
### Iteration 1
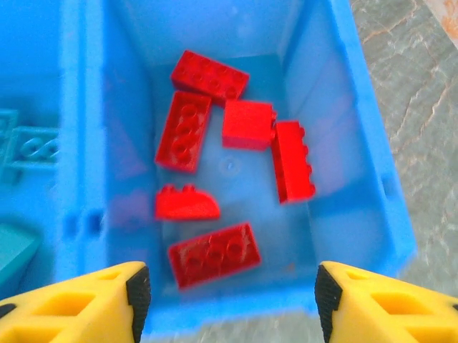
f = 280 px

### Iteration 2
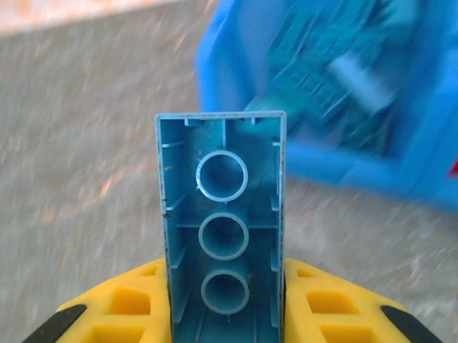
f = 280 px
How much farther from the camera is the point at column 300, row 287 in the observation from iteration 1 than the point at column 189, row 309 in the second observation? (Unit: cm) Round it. 10 cm
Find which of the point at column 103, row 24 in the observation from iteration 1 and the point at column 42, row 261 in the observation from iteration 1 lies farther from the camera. the point at column 42, row 261 in the observation from iteration 1
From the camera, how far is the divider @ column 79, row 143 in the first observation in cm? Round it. 14 cm
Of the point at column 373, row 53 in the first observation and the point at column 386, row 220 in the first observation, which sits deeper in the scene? the point at column 373, row 53 in the first observation
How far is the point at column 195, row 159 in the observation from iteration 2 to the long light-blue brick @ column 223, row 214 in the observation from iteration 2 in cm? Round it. 2 cm
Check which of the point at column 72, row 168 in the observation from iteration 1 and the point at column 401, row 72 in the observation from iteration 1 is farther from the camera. the point at column 401, row 72 in the observation from iteration 1
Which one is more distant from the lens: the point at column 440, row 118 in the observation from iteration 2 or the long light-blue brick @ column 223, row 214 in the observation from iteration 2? the point at column 440, row 118 in the observation from iteration 2
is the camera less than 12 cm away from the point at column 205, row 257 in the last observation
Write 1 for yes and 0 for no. 1
